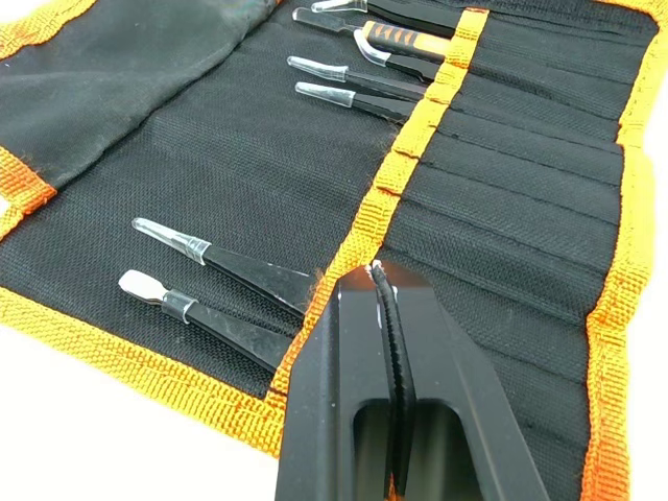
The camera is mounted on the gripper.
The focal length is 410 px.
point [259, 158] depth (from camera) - 134mm
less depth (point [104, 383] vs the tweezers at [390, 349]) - the tweezers at [390, 349]
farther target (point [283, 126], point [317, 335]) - point [283, 126]
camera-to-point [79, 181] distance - 127mm
